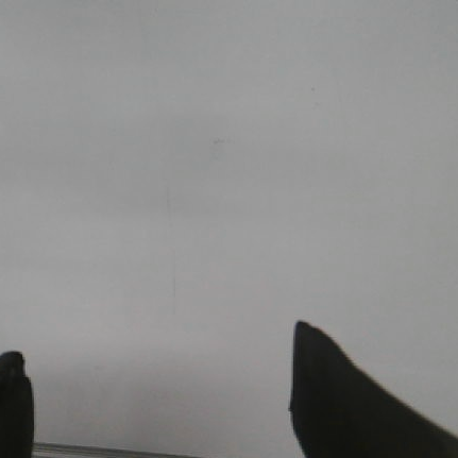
Q1. Along the approach vector, what's the offset from the TCP to the whiteboard at <114, 190>? Roughly is fine.
A1. Roughly 20 cm

Q2. State the lateral offset of the whiteboard at <114, 190> with respect to the gripper tips. Roughly is fine.
A2. 3 cm left

